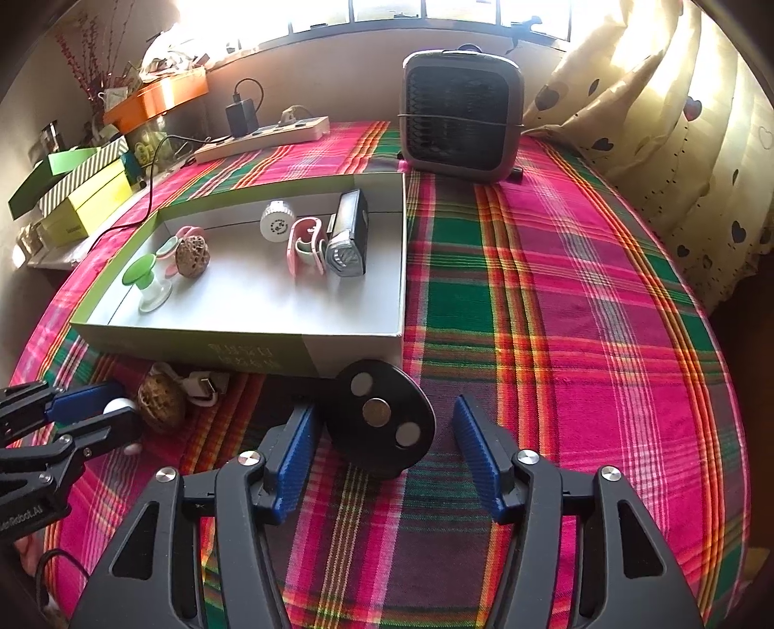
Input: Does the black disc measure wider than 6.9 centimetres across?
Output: no
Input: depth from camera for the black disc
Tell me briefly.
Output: It's 10.4 centimetres away.
